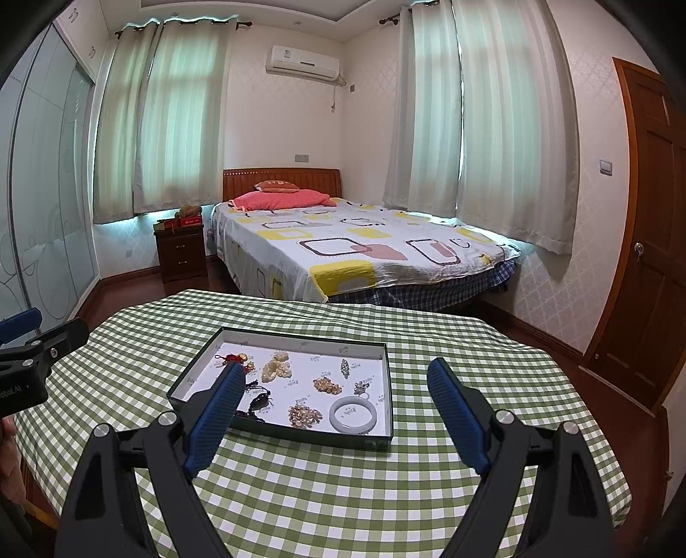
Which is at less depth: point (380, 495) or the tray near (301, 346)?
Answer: point (380, 495)
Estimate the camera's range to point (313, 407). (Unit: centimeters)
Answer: About 37.5 cm.
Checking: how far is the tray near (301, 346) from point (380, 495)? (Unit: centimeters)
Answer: I'd say 31.4 cm.
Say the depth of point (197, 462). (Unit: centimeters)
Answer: The camera is 6.1 cm from point (197, 462).
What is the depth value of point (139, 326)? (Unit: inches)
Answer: Maybe 21.2 in.
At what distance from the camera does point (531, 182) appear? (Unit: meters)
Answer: The depth is 1.165 m.
